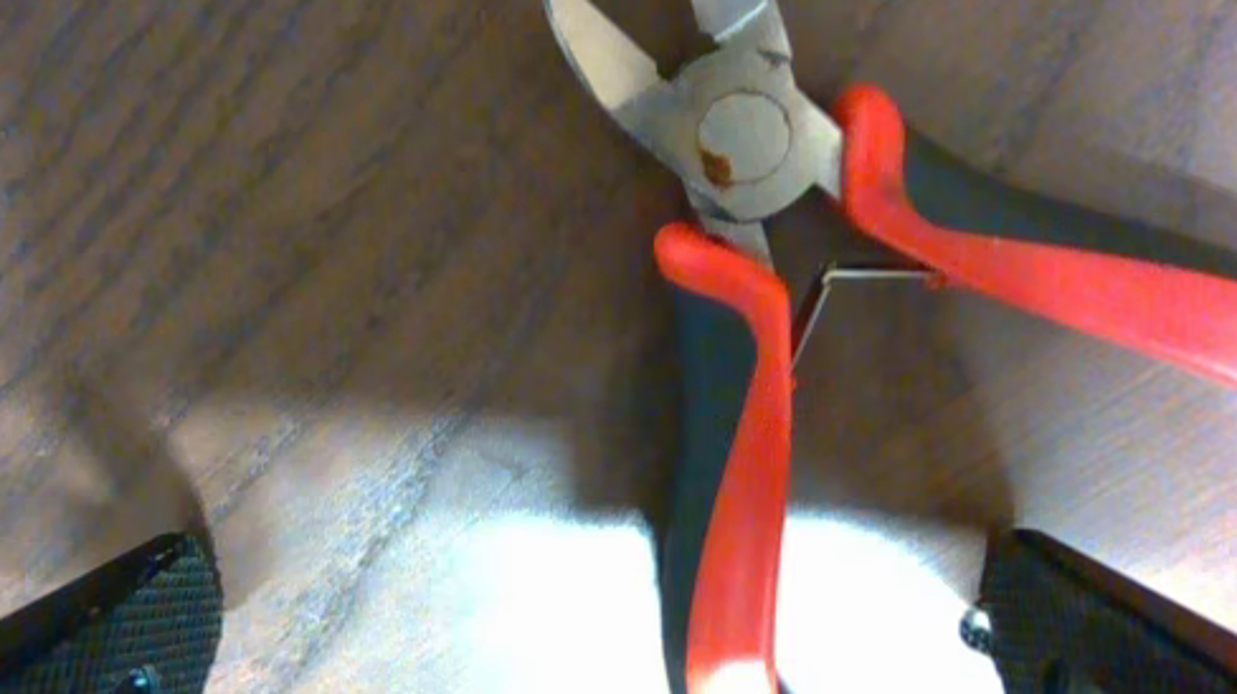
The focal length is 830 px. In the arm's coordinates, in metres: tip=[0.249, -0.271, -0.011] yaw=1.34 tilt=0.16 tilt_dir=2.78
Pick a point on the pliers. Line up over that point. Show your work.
Pliers: at (1147, 290)
Spot straight below the gripper: (583, 590)
Gap right in the picture ≈ 0.050 m
Gap up in the picture ≈ 0.041 m
Picture right, in the arm's axes = (cos(yaw), sin(yaw)) = (cos(1.34), sin(1.34)) = (0.229, 0.973)
Picture up, in the arm's axes = (-sin(yaw), cos(yaw)) = (-0.973, 0.229)
Move = gap right * picture right + gap up * picture up = 0.050 * (0.229, 0.973) + 0.041 * (-0.973, 0.229) = (-0.028, 0.058) m
Target = tip + move = (0.249, -0.271) + (-0.028, 0.058) = (0.221, -0.213) m
Distance to move = sqrt((-0.028)^2 + 0.058^2) = 0.064 m
Lined up to begin with (within 0.02 m)? 0.064 >= 0.02, so no
